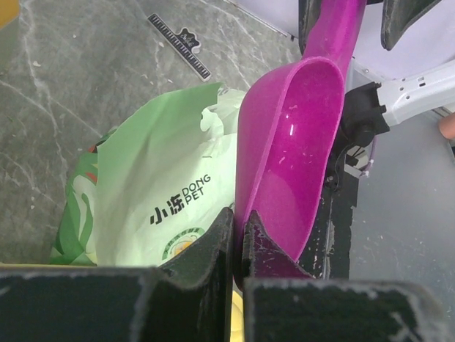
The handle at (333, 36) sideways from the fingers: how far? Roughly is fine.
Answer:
5 centimetres to the right
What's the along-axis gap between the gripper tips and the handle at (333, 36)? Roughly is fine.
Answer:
10 centimetres
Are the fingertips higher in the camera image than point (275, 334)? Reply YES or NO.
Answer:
YES
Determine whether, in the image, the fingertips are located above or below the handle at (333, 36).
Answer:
below
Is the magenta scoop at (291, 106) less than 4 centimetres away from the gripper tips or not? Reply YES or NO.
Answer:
NO
